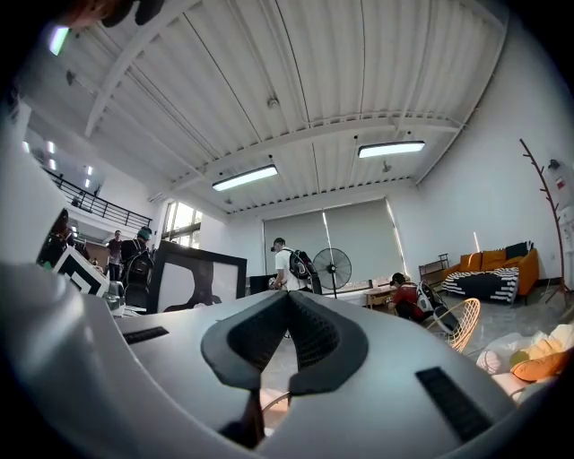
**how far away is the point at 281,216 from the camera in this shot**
Maybe 386.8 cm.

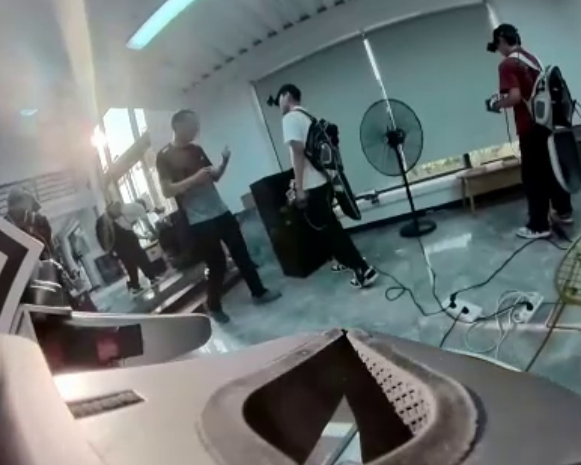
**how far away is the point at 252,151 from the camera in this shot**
Maybe 345.4 cm.

